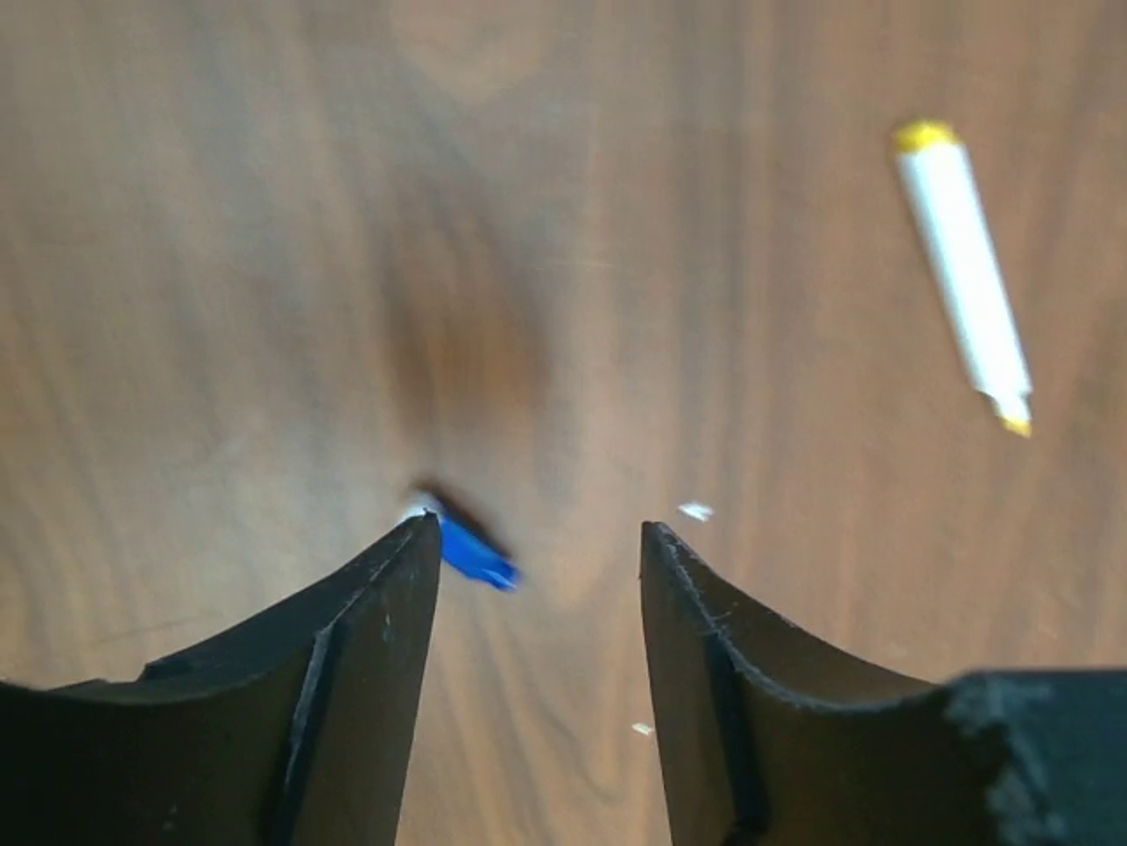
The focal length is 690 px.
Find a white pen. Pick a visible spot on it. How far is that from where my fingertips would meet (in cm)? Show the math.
Where the fingertips would meet: pixel (536, 542), depth: about 14.8 cm
White pen: pixel (937, 175), depth: about 20.4 cm
Forward = object depth - fingertip depth = 20.4 - 14.8 = 5.6 cm
Right of the fingertips: about 11.7 cm
Down from the fingertips: about -10.1 cm
Distance = sqrt(forward^2 + right^2 + down^2) = sqrt(5.6^2 + 11.7^2 + (-10.1)^2) = 16.4 cm
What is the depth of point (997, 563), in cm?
26.2
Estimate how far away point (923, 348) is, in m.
0.23
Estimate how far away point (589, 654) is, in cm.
23.6
